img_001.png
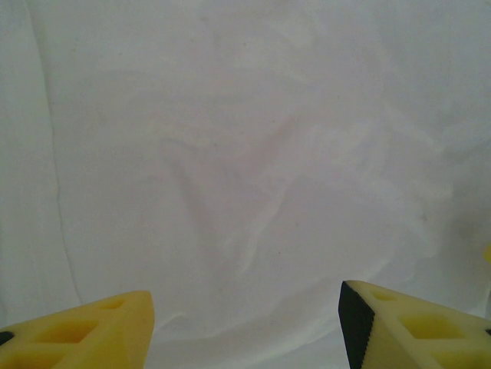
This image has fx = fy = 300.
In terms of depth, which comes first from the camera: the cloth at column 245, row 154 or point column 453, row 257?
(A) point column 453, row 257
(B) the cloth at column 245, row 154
B
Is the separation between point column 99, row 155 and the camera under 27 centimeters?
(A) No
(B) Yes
B
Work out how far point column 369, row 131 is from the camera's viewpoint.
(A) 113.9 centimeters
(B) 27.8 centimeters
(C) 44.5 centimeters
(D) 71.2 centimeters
B
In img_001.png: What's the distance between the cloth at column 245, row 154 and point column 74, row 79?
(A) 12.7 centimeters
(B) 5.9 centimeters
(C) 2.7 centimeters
A
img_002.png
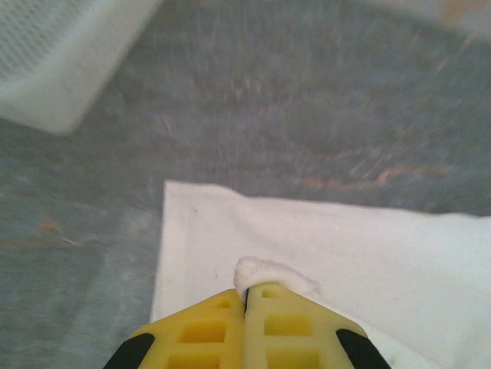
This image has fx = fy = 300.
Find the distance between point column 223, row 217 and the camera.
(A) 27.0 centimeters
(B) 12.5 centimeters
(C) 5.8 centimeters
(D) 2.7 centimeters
A
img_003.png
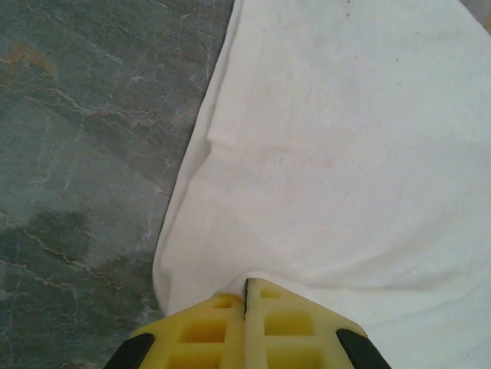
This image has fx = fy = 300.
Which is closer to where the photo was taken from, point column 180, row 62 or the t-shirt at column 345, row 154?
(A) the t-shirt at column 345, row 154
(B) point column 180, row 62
B
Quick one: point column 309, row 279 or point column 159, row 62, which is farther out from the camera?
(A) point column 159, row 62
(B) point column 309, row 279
B
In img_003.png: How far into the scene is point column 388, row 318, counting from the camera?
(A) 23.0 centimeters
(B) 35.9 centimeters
A
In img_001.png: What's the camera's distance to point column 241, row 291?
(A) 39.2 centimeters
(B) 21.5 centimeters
B
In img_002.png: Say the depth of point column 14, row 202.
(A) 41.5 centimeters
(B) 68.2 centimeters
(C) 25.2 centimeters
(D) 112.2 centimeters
C
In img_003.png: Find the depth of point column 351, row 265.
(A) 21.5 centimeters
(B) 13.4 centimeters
A
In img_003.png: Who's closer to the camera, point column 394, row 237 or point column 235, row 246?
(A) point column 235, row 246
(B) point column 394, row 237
A
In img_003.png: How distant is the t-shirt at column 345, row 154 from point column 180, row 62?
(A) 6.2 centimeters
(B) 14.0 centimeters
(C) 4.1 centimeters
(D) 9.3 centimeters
B
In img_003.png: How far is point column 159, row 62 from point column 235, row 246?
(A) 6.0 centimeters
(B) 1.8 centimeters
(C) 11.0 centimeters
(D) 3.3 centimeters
C
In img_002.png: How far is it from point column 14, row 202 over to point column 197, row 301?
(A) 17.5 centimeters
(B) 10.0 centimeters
A
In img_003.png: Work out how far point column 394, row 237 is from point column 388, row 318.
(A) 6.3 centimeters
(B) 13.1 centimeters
A
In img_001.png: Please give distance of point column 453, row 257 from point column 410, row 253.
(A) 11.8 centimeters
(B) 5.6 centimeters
B
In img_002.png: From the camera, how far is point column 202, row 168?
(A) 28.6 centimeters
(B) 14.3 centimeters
A
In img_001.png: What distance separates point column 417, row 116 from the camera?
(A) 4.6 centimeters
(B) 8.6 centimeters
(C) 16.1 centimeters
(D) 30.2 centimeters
D
